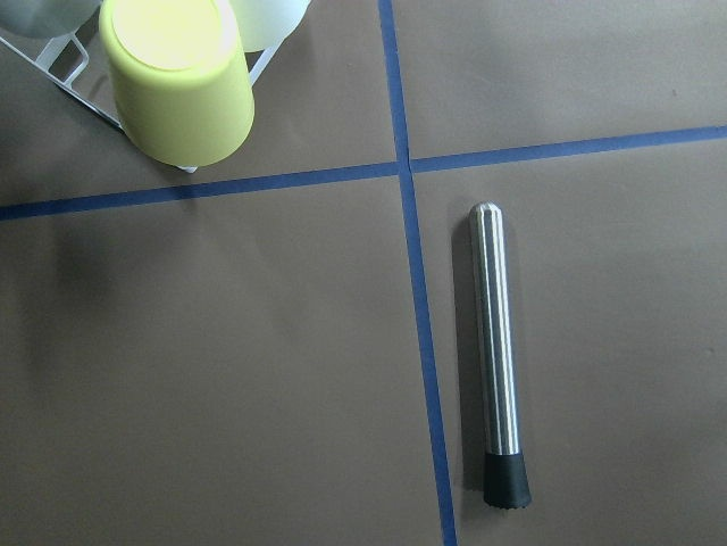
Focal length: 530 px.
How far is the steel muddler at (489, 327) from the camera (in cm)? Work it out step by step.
Physical size: about 20.6 cm
Edge pixels: (477, 205), (508, 509)
Apparent size = sqrt((508 - 477)^2 + (509 - 205)^2) = 306 px
Distance from the camera = focal length * physical size / apparent size = 530 * 20.6 / 306 = 35.7 cm
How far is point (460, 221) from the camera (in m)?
0.381
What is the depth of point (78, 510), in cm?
36.8
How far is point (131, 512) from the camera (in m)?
0.369
